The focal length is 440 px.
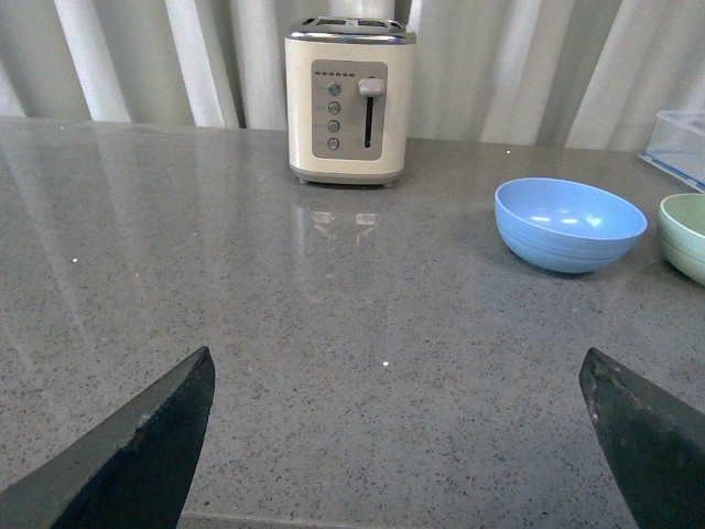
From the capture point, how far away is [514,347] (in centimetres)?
32.8

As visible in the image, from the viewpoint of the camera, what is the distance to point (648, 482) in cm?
8.0

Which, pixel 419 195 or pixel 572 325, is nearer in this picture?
pixel 572 325

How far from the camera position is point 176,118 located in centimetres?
80.4

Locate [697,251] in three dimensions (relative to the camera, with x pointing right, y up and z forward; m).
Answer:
(0.307, 0.017, 0.386)

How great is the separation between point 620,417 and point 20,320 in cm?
39.4

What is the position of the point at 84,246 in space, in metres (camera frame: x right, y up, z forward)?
(-0.264, 0.024, 0.430)

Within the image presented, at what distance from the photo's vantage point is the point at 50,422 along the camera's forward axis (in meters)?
0.255

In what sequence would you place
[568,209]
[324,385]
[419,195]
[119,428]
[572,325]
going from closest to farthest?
1. [119,428]
2. [324,385]
3. [572,325]
4. [568,209]
5. [419,195]

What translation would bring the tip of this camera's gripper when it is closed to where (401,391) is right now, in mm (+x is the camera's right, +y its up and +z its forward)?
(23, -57, 183)

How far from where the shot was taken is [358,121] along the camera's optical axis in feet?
1.683

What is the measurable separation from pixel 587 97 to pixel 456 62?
226mm

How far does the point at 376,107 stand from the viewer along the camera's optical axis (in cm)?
50.3

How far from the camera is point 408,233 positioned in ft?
1.575

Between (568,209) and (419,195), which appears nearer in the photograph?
(568,209)

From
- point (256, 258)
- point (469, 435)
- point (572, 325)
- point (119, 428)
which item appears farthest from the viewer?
point (256, 258)

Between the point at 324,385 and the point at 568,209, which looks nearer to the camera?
the point at 324,385

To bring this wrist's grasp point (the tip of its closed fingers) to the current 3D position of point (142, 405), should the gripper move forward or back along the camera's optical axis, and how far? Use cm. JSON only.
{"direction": "back", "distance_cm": 2.4}

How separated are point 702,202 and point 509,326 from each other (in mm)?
289

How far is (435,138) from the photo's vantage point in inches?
30.99

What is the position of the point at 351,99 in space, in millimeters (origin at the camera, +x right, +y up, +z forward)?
(0, 195, 500)

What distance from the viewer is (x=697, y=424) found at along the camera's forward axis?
0.074m

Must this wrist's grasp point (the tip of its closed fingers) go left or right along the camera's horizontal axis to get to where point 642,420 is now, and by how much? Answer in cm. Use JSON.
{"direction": "right", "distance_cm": 4.5}

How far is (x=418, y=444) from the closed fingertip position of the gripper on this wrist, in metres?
0.170

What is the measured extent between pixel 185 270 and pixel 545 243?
0.323 m

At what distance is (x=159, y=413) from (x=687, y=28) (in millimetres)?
895

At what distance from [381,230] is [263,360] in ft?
0.744
